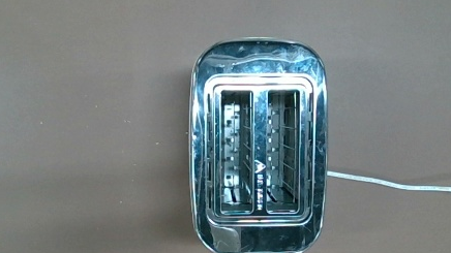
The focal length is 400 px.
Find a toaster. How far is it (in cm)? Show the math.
Position in the image: (260, 150)
Edges: (189, 150), (327, 145)
Size in the image = sqrt((327 - 189)^2 + (150 - 145)^2) = 138 px
Actual size ≈ 15.6 cm
Depth = focal length * actual size / size in the image = 400 * 15.6 / 138 = 45.2 cm
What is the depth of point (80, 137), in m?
0.62
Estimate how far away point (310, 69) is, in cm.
44.3
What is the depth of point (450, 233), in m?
0.65
